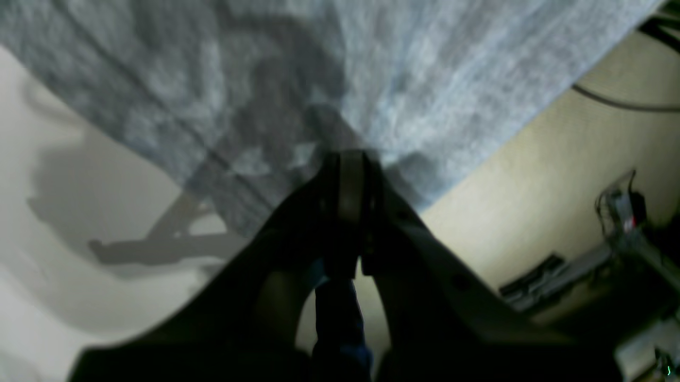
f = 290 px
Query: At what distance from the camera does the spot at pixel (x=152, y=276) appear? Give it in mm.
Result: 132 mm.
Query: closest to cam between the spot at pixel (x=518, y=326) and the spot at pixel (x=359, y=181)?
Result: The spot at pixel (x=518, y=326).
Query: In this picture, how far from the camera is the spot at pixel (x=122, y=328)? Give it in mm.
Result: 145 mm.
